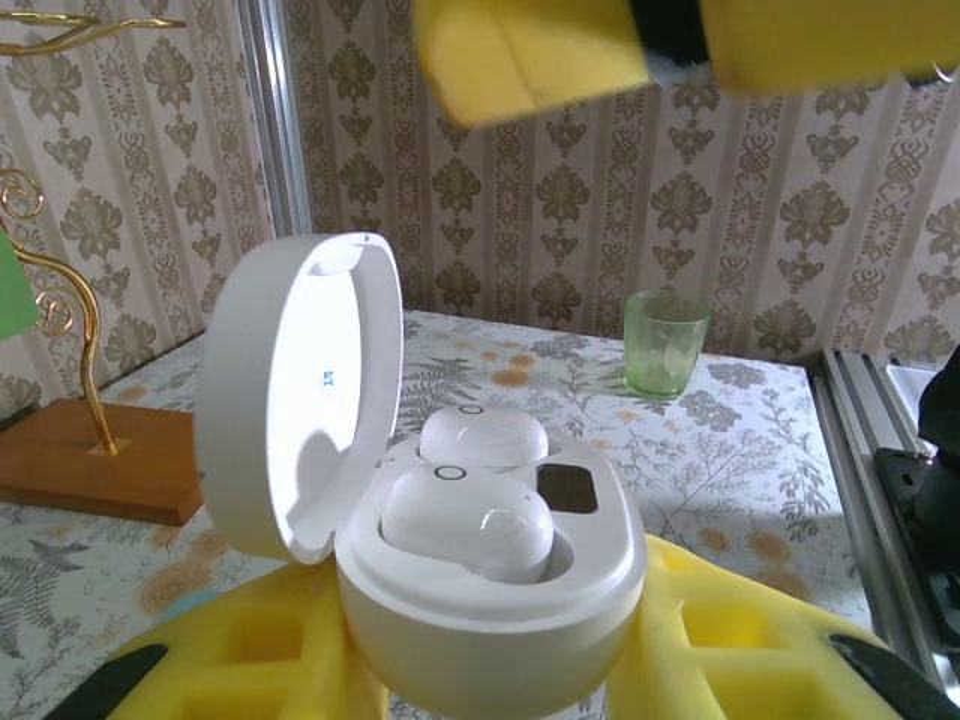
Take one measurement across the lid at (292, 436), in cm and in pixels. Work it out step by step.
Actual size: about 3.6 cm
Edge pixels: (277, 559), (317, 236)
Size in the image = sqrt((317 - 277)^2 + (559 - 236)^2) = 325 px
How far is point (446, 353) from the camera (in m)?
0.685
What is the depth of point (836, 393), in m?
0.606
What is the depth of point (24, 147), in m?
0.523
